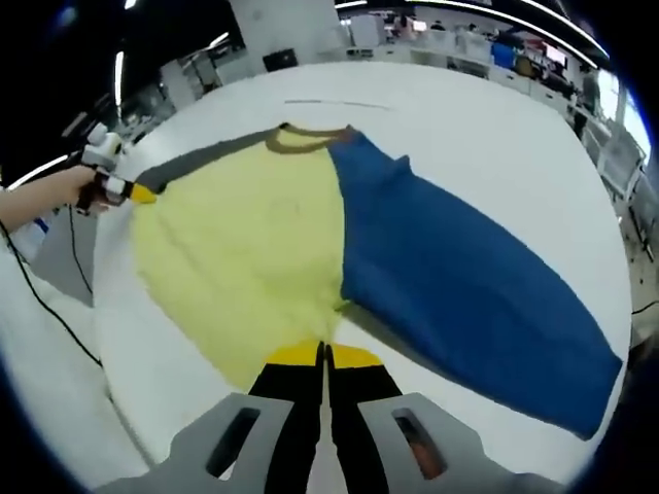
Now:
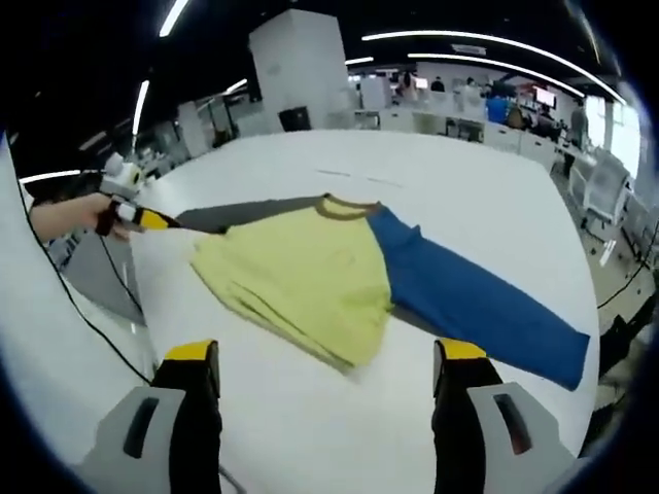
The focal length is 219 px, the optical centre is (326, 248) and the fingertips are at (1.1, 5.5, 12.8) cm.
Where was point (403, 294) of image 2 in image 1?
[362, 281]
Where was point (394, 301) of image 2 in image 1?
[346, 292]
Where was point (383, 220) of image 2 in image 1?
[353, 149]
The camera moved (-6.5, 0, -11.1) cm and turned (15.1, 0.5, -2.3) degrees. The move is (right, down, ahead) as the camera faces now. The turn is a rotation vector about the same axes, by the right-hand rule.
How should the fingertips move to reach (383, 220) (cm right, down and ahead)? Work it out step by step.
Same point in image 1: (353, 149)
Lens distortion: small
Corrected for the turn = (353, 149) rotated by (-15.1, -0.5, 2.3) degrees = (352, 213)
Parallax in x = 352 − 383 = -31 px
Pixels from centre = 352 − 326 = 26 px
Depth = (focal length × move right − pixels from centre × move ahead) / parallax = (219 × (-6.5) − 26 × (-11.1)) / (-31) = (-1423.5 − (-288.6)) / (-31) = -1134.9 / (-31) = 36.6 cm
Right of the camera ≈ 9.8 cm
Down from the camera ≈ -4.7 cm
From the fingertips = (right, down, depth) − fingertips = (9.8, -4.7, 36.6) − (1.1, 5.5, 12.8) = (8.7, -10.2, 23.8) cm
Between the fingers? no
